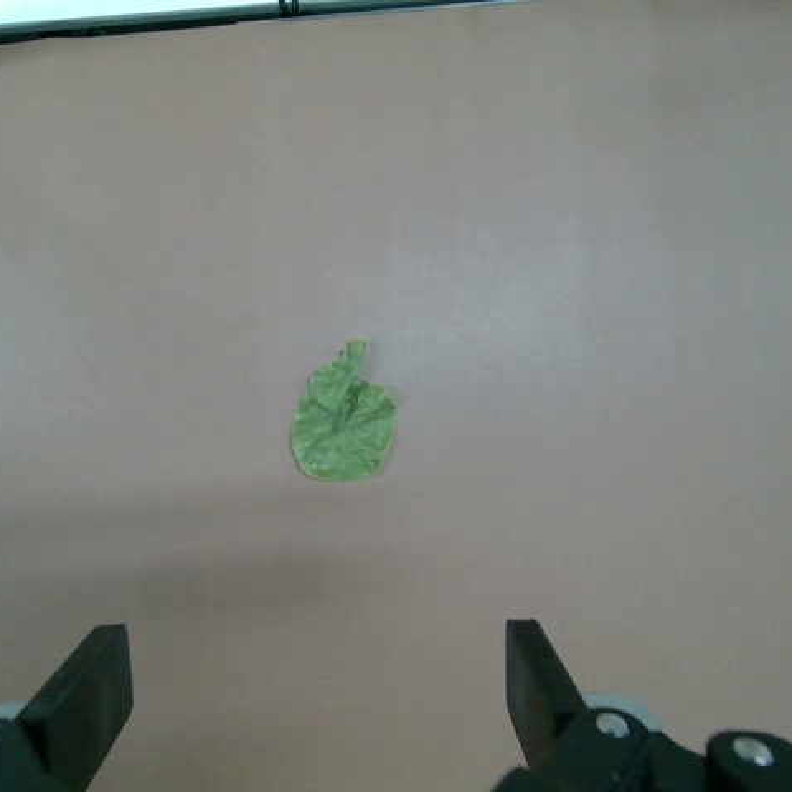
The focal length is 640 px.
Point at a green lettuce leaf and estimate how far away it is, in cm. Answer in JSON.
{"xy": [345, 416], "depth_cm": 66.2}
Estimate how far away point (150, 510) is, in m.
0.67
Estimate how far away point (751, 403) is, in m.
0.65
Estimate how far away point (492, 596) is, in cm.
66.2
